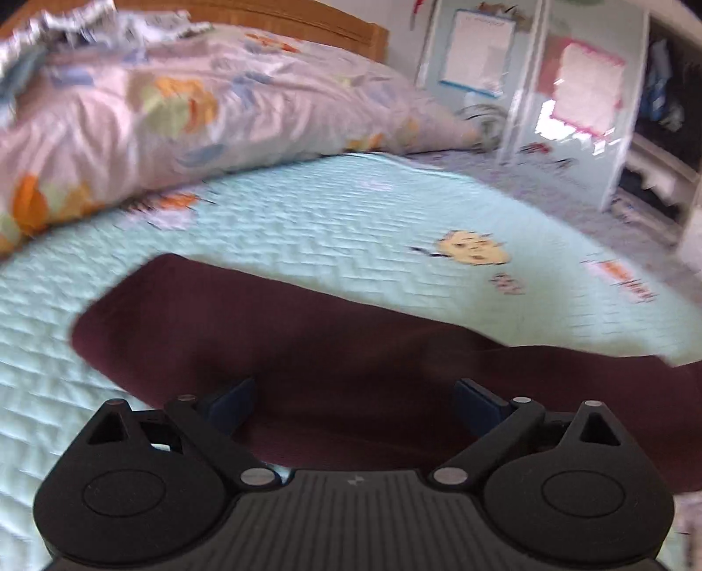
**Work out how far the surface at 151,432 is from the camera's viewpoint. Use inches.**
3.0 in.

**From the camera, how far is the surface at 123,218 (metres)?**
About 0.253 m.

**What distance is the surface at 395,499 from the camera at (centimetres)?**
Close to 5.5 cm.

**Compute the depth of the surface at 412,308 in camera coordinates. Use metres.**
Around 0.212 m.

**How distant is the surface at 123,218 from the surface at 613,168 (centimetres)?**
~229.8 cm

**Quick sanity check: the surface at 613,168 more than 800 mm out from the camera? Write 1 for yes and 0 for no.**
1

